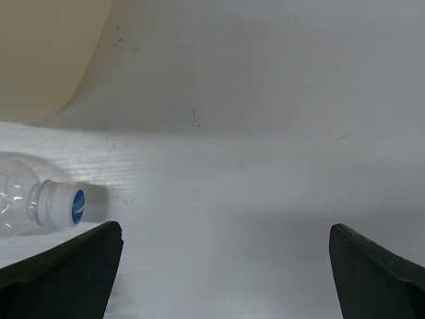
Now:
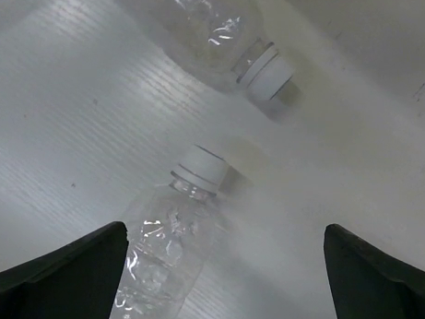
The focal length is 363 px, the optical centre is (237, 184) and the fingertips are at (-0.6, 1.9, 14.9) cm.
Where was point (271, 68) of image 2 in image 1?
[54, 201]
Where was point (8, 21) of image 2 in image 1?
out of view
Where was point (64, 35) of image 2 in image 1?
out of view
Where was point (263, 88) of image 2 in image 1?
[59, 218]
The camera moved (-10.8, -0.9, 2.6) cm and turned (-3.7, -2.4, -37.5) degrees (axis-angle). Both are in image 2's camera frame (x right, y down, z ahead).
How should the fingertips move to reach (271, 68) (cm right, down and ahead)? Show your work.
Same point in image 1: (54, 201)
Lens distortion: small
Without the rotation = (54, 201) rotated by (3.7, 2.4, 37.5) degrees = (104, 70)
Disparity in x = 104 - 271 = -167 px
Pixels from centre = 104 - 237 = -133 px
Depth = (focal length * move right - pixels from centre * move ahead) / disparity = (363 * (-10.8) - (-133) * 2.6) / (-167) = (-3920.4 - (-345.8)) / (-167) = -3574.6 / (-167) = 21.4 cm
Right of the camera = (x - centre x) * depth / focal length = (271 - 237) * 21.4 / 363 = 2.0 cm
Down from the camera = (y - centre y) * depth / focal length = (68 - 184) * 21.4 / 363 = -6.8 cm
From the fingertips = (right, down, depth) - fingertips = (2.0, -6.8, 21.4) - (-0.6, 1.9, 14.9) = (2.6, -8.7, 6.5) cm
Would the fingertips close on that exact spot? no
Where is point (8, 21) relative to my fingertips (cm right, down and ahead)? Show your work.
Same point in image 1: out of view, so can't triangulate
Depth by eye: about 25.3 cm
Right of the camera: about -16.2 cm
Down from the camera: about -11.5 cm
From the fingertips = (right, down, depth) - fingertips = (-16.2, -11.5, 25.3) - (-0.6, 1.9, 14.9) = (-15.6, -13.4, 10.4) cm
Would the fingertips close on that exact spot? no
